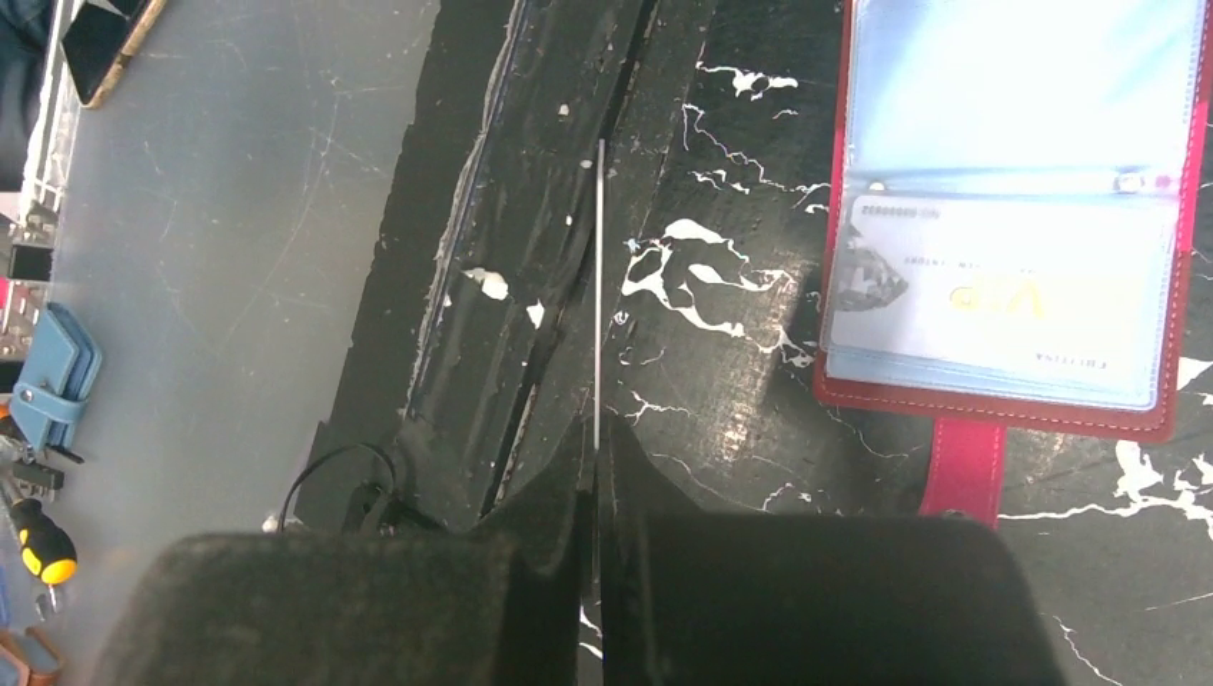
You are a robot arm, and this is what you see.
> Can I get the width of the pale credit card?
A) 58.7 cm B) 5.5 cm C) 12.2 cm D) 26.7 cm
B
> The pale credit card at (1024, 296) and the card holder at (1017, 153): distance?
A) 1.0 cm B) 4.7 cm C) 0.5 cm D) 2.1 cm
B
